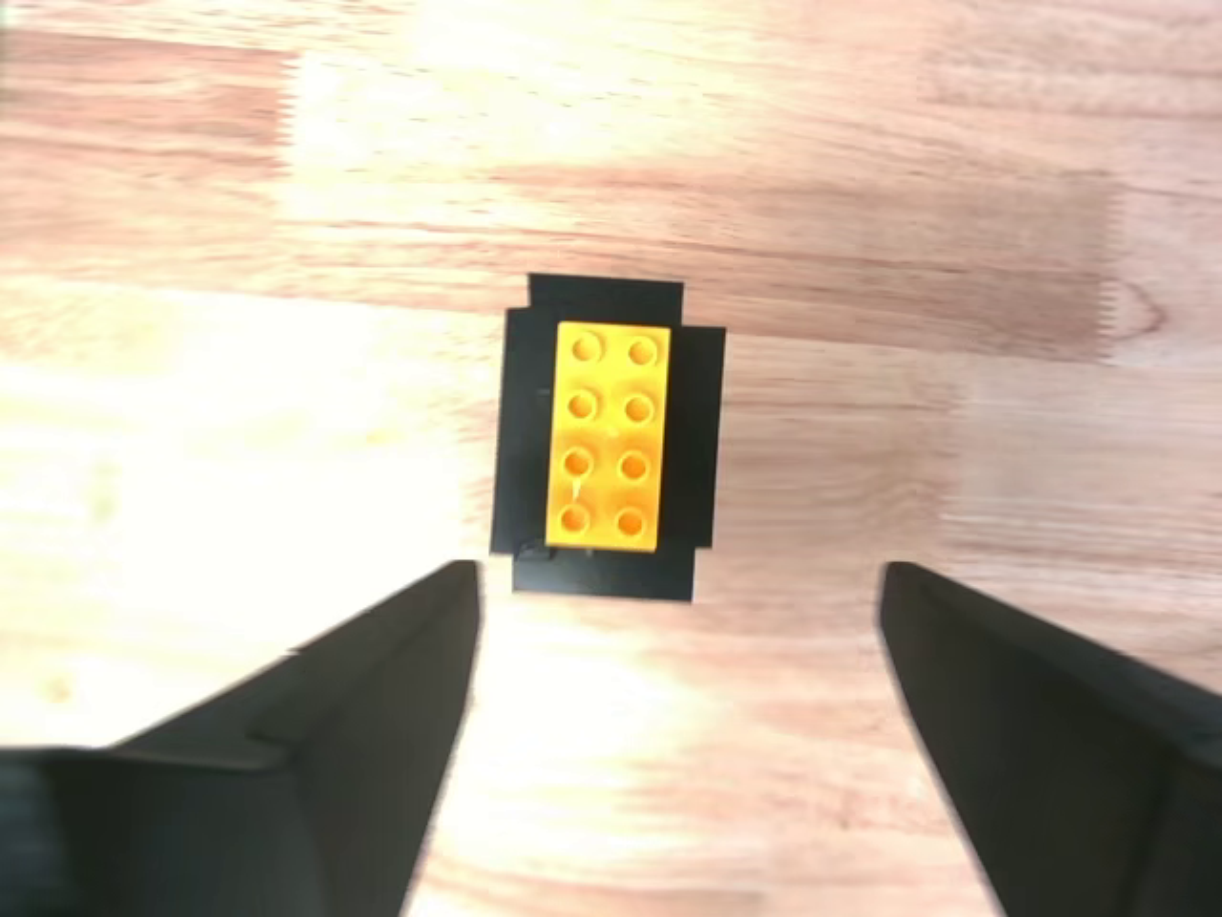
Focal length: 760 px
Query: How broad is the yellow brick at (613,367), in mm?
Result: 32 mm
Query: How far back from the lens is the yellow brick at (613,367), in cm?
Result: 21.9 cm
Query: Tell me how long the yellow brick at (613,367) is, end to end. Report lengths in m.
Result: 0.064 m
